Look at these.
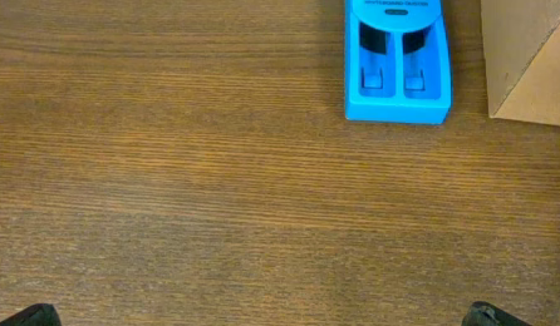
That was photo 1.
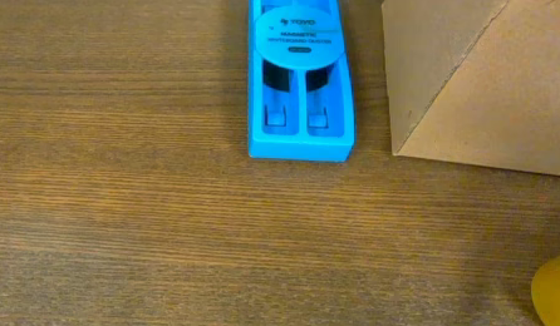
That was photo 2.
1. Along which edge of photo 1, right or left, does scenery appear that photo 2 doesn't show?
left
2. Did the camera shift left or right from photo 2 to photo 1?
left
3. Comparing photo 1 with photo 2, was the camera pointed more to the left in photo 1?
yes
